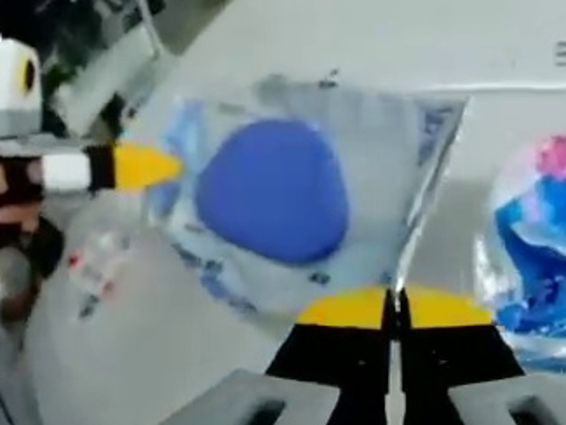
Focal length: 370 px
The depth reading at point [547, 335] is 12 centimetres.
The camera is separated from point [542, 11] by 19 centimetres.
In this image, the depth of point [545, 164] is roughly 14 centimetres.
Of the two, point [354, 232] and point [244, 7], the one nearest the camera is point [354, 232].
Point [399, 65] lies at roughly 26 centimetres from the camera.
